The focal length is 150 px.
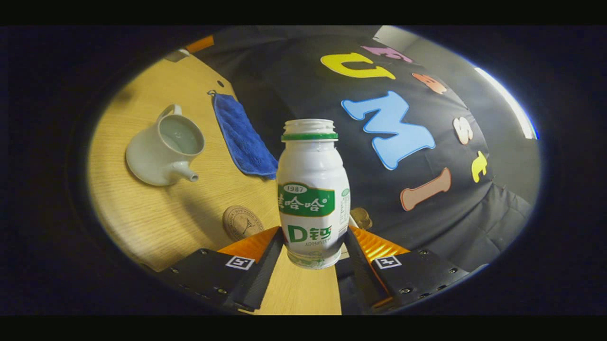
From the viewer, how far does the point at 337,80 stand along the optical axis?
0.42 m

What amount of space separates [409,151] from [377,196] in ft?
0.86

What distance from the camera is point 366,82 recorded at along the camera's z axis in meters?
0.41

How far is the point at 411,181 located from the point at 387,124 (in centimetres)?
28.9

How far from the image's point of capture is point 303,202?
3.87 inches

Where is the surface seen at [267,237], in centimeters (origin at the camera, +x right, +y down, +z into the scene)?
(-3.3, 5.8, 12.0)

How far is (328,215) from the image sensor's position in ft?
0.33

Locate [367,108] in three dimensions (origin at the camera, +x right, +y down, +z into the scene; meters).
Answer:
(0.243, -0.322, 0.436)

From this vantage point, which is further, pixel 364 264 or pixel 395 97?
pixel 395 97

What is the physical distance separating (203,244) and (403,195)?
652mm

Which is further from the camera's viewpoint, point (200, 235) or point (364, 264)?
point (200, 235)

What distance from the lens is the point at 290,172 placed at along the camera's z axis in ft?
0.32

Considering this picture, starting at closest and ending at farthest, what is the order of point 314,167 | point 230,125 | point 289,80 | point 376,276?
point 376,276, point 314,167, point 230,125, point 289,80

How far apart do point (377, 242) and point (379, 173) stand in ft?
1.47

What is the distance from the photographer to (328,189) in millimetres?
96

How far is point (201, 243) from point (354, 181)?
19.20 inches

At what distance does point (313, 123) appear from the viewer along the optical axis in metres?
0.09

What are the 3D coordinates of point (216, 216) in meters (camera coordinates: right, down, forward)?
(-0.120, 0.054, 0.165)

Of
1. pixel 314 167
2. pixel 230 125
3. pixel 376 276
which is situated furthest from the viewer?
pixel 230 125

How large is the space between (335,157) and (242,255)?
0.11m

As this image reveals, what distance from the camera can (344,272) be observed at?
0.53 meters

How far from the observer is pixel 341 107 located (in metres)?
0.45

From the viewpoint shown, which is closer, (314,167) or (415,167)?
(314,167)
